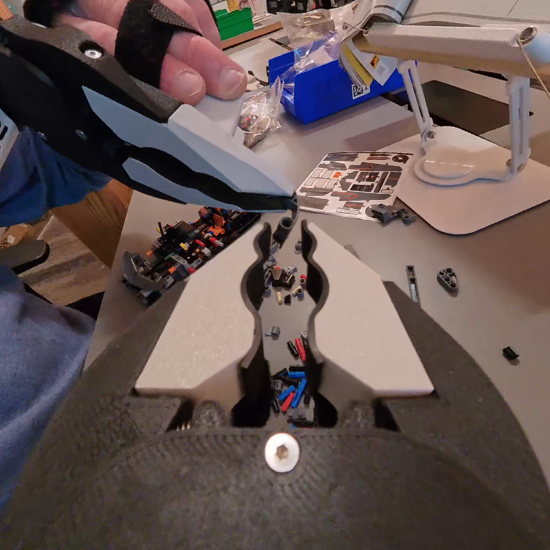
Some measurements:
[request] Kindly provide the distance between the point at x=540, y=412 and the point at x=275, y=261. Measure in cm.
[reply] 26.9 centimeters
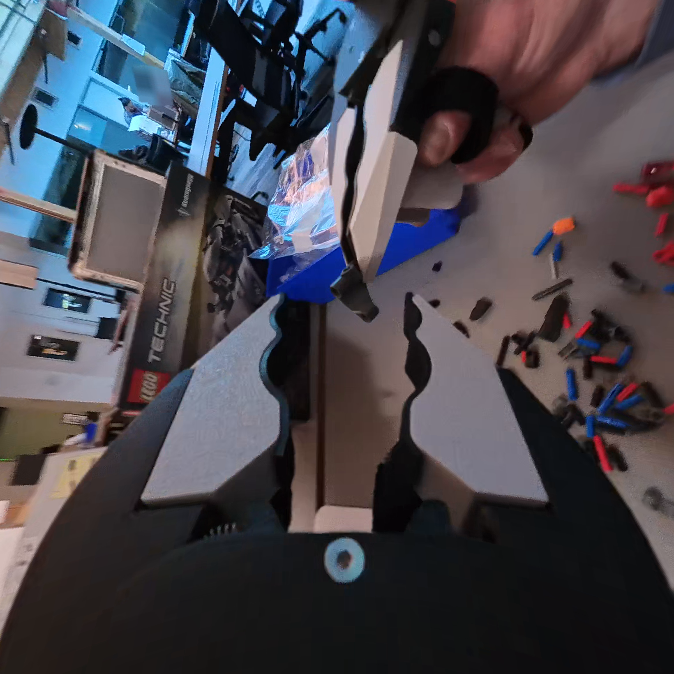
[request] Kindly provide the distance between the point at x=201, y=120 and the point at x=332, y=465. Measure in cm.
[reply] 299.0 centimeters
